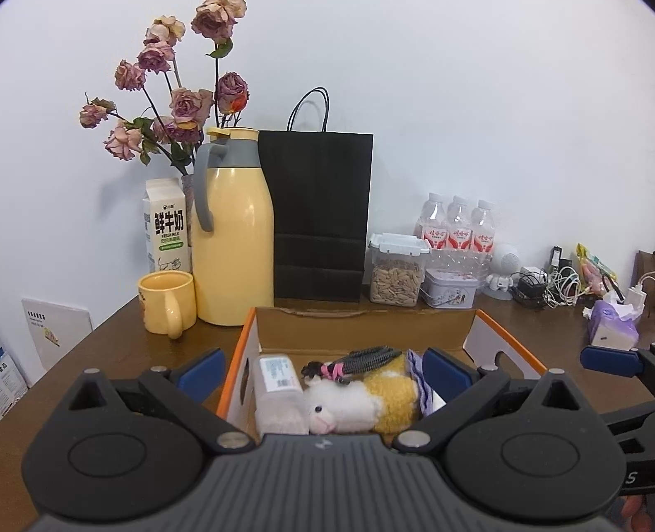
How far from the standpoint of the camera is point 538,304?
2.061ft

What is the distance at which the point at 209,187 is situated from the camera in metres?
0.425

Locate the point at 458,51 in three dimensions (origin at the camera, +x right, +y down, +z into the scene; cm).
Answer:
(31.8, -52.3, 56.7)

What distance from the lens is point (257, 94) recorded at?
0.606 m

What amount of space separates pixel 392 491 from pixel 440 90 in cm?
75.7

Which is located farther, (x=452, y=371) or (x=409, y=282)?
(x=409, y=282)

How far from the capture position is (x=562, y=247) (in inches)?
27.56

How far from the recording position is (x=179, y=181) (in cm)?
54.4

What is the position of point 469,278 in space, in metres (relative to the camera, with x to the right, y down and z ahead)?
(0.299, 0.025, 0.604)

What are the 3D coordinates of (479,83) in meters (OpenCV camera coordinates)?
(0.369, -0.444, 0.590)

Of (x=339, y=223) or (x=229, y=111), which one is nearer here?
(x=229, y=111)

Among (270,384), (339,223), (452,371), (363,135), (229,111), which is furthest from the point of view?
(339,223)

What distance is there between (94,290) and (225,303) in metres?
0.599

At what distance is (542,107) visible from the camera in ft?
1.955

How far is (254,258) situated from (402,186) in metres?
0.382

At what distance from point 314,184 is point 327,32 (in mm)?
384

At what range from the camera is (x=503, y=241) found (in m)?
0.700

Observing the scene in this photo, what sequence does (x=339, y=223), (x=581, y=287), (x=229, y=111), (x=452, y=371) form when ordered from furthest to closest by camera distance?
(x=581, y=287) > (x=339, y=223) > (x=229, y=111) > (x=452, y=371)

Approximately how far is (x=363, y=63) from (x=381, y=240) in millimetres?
406

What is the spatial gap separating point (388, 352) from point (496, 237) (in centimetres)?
54.5

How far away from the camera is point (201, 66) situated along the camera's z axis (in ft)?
1.900

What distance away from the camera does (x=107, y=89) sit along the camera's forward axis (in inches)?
22.65

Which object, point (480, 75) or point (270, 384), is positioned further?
point (480, 75)
